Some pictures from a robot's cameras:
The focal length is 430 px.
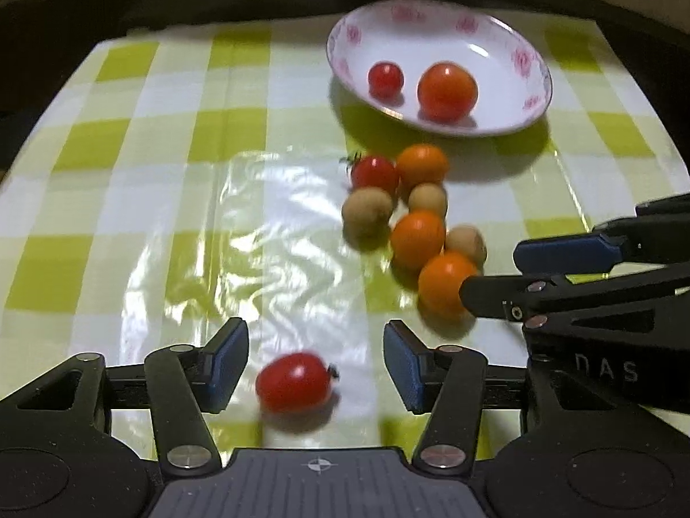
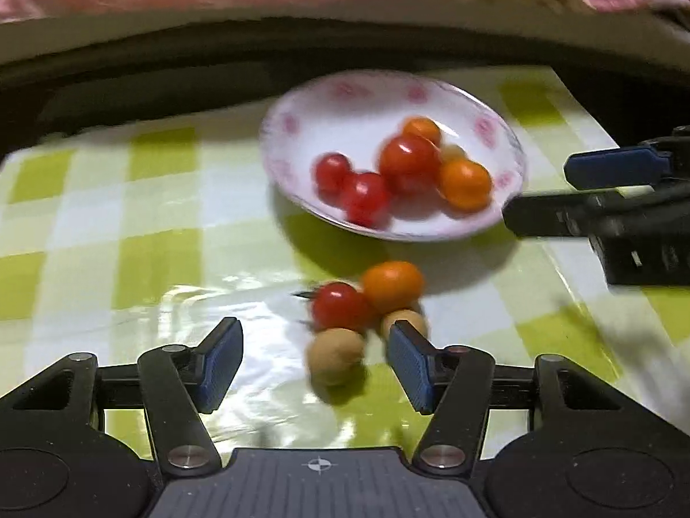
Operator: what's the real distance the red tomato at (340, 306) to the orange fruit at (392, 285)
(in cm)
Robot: About 2.8 centimeters, straight-line.
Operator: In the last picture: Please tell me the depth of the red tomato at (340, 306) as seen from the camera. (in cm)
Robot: Roughly 20.3 centimeters.
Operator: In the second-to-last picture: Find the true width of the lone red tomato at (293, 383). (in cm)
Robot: Around 3.7 centimeters across.
